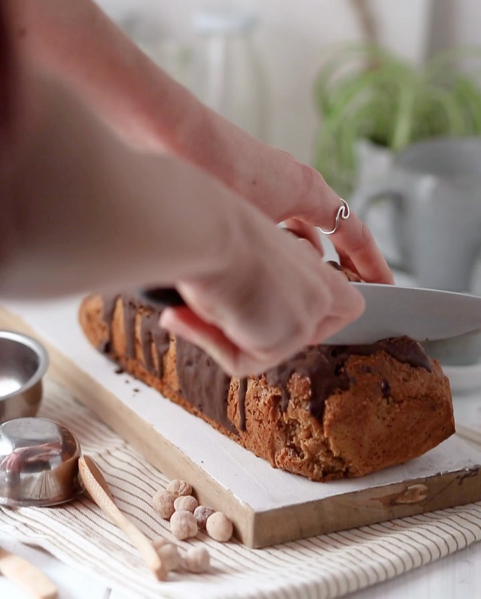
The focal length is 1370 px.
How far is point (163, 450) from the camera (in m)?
0.77
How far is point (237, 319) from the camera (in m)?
0.55
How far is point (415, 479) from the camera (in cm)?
72.4
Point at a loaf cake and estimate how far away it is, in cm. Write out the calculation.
Location: (290, 395)
Edge pixels: (87, 337), (451, 433)
Apparent size = √((451 - 87)² + (433 - 337)²) = 376 px
Actual size ≈ 20.0 cm
Depth = focal length × actual size / apparent size = 1370 × 20.0 / 376 = 72.9 cm
